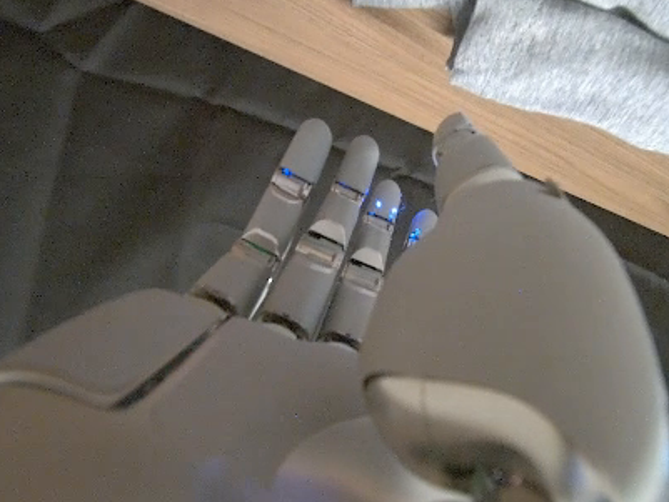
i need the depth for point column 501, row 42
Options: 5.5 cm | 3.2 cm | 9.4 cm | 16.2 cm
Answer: 16.2 cm
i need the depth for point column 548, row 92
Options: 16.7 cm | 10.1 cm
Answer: 16.7 cm
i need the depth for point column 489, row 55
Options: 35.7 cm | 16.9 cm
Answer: 16.9 cm
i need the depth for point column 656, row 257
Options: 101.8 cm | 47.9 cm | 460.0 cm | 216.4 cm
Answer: 47.9 cm
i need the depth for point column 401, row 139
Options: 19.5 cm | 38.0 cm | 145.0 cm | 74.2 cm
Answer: 38.0 cm
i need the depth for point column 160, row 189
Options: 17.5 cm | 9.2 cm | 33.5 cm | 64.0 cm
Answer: 33.5 cm
